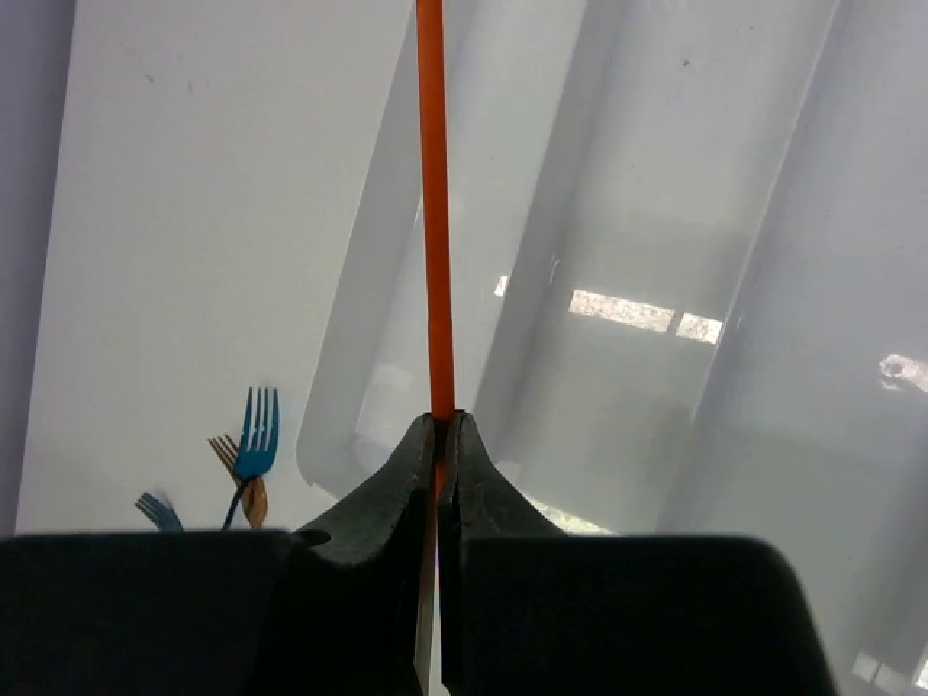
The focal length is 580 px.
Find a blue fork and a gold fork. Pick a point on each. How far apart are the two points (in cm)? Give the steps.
Blue fork: pixel (258, 441), depth ≈ 35.2 cm
Gold fork: pixel (224, 445), depth ≈ 37.8 cm
Gap in the image plane ≈ 3.3 cm
Depth gap = 37.8 - 35.2 = 2.6 cm
Total distance = √(gap in the image plane² + depth gap²) = √(3.3² + 2.6²) = 4.2 cm
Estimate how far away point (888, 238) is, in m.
0.19
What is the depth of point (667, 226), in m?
0.23
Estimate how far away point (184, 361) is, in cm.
40.6
